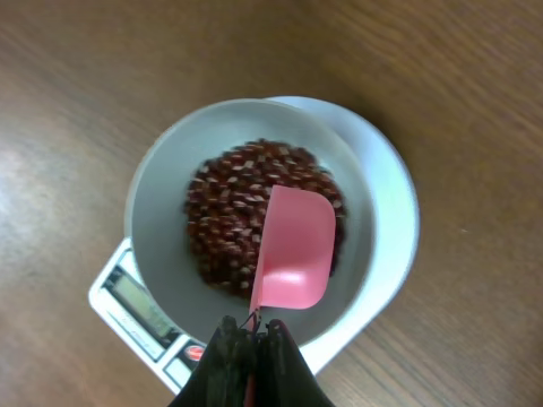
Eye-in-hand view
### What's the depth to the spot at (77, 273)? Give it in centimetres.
28.7

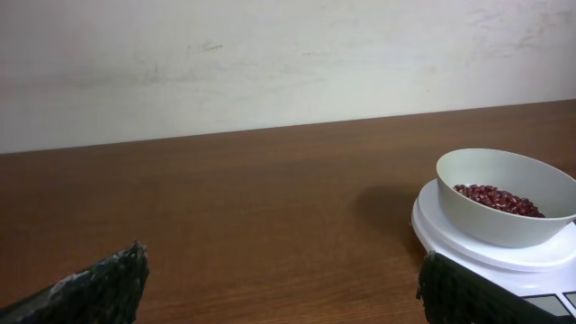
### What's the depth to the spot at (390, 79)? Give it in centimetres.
61.5

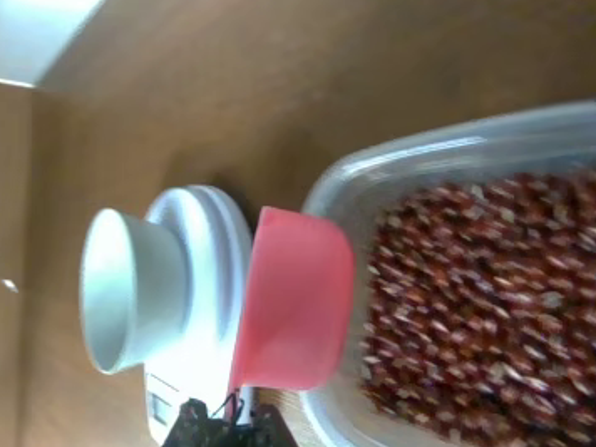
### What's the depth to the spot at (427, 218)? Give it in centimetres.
21.2

